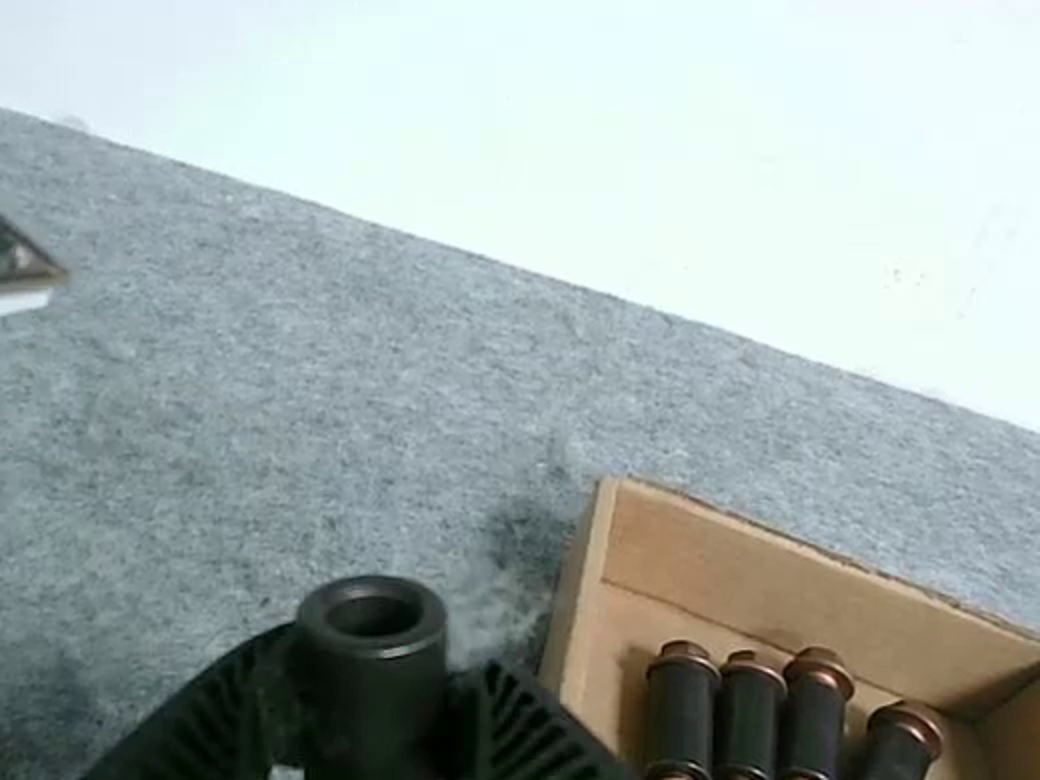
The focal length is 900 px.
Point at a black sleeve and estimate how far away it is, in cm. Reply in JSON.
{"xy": [369, 721], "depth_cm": 11.4}
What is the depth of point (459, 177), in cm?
42.5
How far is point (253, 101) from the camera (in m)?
0.415
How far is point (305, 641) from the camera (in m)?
0.114
